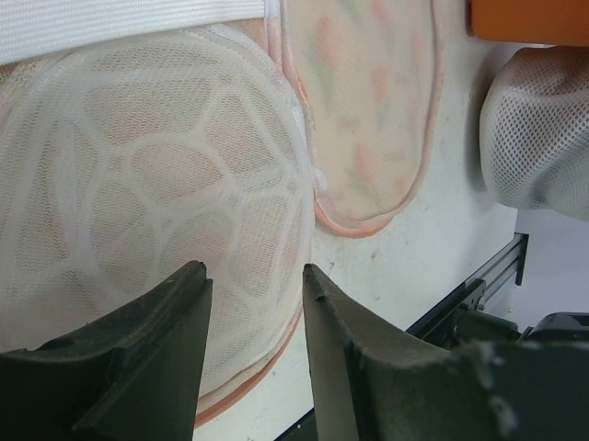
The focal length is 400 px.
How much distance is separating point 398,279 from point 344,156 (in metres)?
0.148

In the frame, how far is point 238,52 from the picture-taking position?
0.153 metres

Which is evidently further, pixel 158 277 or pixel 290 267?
pixel 290 267

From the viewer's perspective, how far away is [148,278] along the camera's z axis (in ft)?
0.528

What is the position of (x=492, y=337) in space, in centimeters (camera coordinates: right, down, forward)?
(21.3, 12.7, 44.0)

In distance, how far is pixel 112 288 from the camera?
0.149 meters

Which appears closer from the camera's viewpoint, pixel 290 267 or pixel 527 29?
pixel 290 267

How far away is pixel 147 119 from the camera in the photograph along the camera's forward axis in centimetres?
14.4

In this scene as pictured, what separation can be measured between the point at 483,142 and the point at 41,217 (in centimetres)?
39.8

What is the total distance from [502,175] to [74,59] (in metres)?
0.398

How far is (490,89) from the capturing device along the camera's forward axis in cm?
40.0

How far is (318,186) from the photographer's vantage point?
0.722 ft

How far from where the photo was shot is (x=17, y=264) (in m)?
0.116

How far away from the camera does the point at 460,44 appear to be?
36.2 cm

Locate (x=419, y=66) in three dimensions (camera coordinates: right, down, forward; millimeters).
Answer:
(94, -117, 309)

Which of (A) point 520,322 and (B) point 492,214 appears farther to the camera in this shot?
(A) point 520,322

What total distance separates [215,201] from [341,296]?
0.294 feet
